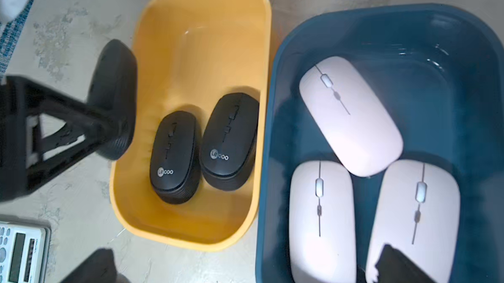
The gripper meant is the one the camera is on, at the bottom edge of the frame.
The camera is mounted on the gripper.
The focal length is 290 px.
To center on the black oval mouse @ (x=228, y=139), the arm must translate left.
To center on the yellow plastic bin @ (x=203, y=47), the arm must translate left.
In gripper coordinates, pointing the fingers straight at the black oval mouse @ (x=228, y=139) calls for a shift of 0.018 m left and 0.065 m down.
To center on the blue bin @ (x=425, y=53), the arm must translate right.
